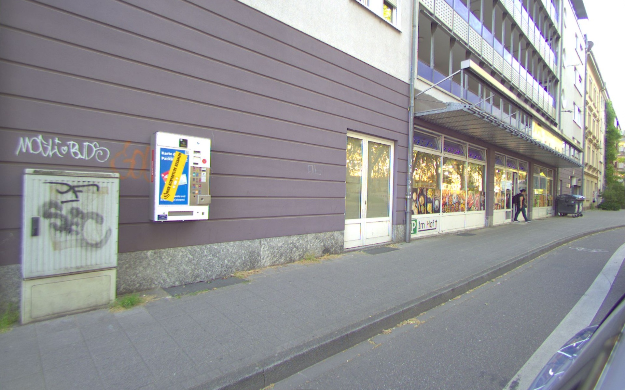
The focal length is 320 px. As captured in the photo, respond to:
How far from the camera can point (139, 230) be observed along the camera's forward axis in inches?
153

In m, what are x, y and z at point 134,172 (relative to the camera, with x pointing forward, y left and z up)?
(3.87, 2.08, 0.22)

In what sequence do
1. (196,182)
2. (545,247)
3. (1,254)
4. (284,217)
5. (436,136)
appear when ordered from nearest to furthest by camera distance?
(1,254) → (196,182) → (284,217) → (545,247) → (436,136)

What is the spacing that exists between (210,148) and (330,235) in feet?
9.75

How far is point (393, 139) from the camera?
7904mm

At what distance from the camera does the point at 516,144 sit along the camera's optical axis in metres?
12.9

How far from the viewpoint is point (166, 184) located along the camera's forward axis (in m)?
3.85

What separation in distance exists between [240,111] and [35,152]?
2.46 m

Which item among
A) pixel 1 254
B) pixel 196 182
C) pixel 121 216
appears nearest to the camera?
pixel 1 254

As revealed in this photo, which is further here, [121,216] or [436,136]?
[436,136]

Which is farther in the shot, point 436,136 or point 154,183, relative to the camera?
point 436,136

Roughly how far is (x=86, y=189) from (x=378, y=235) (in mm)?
5884

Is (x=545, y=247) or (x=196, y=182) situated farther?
(x=545, y=247)

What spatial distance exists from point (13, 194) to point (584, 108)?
37.9 metres

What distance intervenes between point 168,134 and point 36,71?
1.32 m

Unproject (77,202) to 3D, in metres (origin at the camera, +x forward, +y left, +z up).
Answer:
(3.21, 2.29, -0.11)

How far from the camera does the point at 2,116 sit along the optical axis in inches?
120

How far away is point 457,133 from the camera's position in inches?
402

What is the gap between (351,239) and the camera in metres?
6.85

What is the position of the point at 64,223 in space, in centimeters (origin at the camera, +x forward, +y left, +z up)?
(314, 237, -30)

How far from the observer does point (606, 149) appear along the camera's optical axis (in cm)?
4197

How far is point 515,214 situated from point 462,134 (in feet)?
23.0

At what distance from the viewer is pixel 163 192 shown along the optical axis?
3845 mm
